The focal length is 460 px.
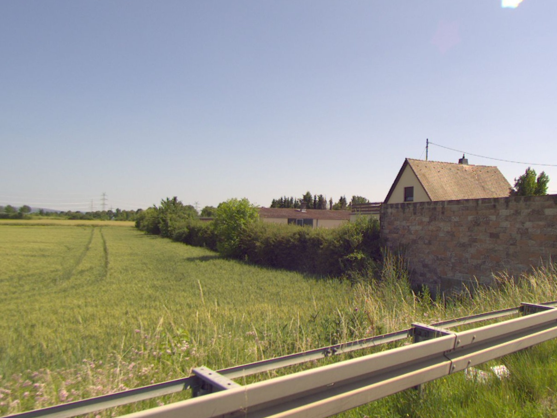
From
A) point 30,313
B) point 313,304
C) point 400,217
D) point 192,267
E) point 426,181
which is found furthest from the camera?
point 426,181

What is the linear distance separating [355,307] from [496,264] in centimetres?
424

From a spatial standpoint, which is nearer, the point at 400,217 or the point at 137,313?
the point at 137,313

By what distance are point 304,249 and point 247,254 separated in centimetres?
750

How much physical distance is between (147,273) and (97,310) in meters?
11.4

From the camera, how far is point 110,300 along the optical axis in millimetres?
12929

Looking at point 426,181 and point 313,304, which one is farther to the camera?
point 426,181

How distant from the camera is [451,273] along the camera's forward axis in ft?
45.7

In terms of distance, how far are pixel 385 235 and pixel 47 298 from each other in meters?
11.5

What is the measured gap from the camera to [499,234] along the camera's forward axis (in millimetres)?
12252

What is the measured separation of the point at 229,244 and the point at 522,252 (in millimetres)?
20977

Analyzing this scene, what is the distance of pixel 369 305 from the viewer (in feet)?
36.6

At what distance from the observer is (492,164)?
1678 inches

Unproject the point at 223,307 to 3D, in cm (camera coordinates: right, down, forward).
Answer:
(-126, 220, 1057)

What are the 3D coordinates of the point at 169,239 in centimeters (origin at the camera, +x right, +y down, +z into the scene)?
(-1278, 346, 5477)

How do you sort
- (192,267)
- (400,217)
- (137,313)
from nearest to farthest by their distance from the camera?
(137,313) < (400,217) < (192,267)

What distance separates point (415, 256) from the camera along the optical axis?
1563 centimetres

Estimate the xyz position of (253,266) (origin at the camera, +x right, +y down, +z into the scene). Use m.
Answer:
(-1.27, 2.88, 23.64)

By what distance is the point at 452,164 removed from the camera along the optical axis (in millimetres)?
40718

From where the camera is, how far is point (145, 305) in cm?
1160

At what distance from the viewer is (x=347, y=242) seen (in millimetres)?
17393

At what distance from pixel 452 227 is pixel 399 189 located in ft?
90.9

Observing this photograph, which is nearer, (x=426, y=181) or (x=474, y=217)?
(x=474, y=217)
